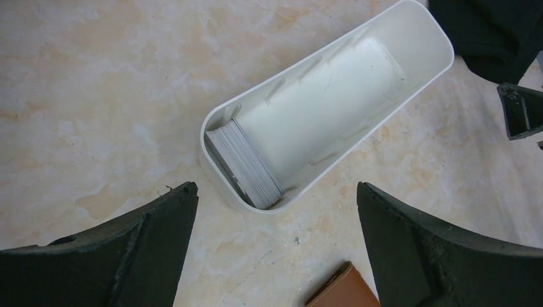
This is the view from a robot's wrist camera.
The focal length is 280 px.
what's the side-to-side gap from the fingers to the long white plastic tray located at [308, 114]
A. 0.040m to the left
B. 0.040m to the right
B
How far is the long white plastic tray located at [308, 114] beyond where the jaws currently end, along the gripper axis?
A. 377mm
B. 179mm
B
